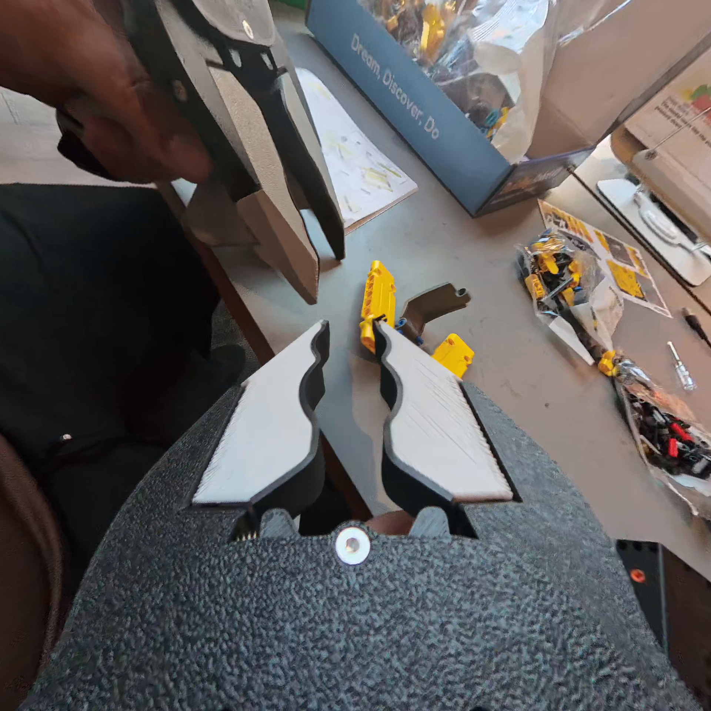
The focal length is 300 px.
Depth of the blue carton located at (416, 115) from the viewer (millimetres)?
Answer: 309
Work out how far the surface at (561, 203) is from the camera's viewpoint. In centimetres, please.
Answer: 41.8
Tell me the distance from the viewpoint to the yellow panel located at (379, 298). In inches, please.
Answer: 7.5
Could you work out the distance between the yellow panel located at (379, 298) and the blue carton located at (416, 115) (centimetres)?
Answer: 24.8
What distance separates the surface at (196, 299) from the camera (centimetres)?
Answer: 35.6
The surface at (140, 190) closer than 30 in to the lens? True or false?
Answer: true
